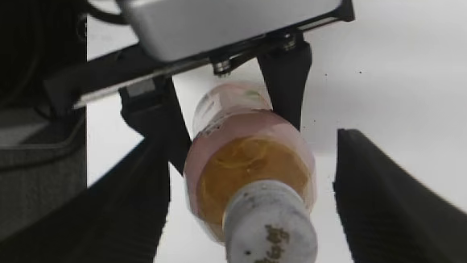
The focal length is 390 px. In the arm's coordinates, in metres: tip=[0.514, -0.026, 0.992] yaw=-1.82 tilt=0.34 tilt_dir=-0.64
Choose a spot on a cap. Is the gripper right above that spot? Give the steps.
Cap: at (269, 238)
Going straight down, the gripper lands at: (238, 123)
Error right in the picture: about 0.003 m
Error up in the picture: about -0.022 m
Picture right, in the arm's axes = (cos(yaw), sin(yaw)) = (cos(-1.82), sin(-1.82)) = (-0.247, -0.969)
Picture up, in the arm's axes = (-sin(yaw), cos(yaw)) = (0.969, -0.247)
Move = error right * picture right + error up * picture up = 0.003 * (-0.247, -0.969) + (-0.022) * (0.969, -0.247) = (-0.022, 0.003) m
New position = tip + move = (0.514, -0.026) + (-0.022, 0.003) = (0.492, -0.023) m
Length of the move = sqrt((-0.022)^2 + 0.003^2) = 0.022 m
Lined up (within 0.02 m)? 0.022 >= 0.02, so no
